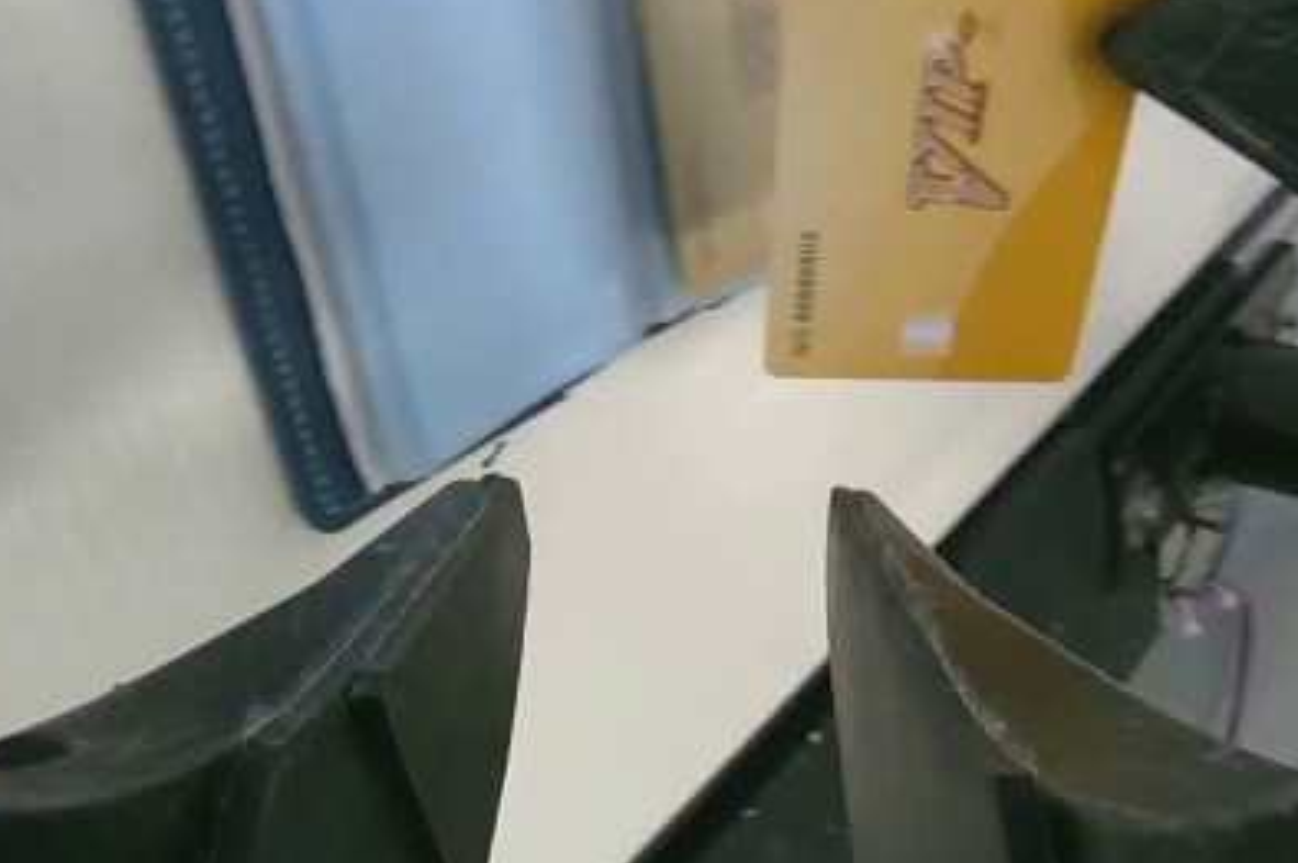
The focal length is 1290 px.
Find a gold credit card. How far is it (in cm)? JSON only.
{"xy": [953, 110], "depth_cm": 19.4}
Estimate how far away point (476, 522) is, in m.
0.126
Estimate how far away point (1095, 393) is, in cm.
46.5
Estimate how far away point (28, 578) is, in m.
0.184
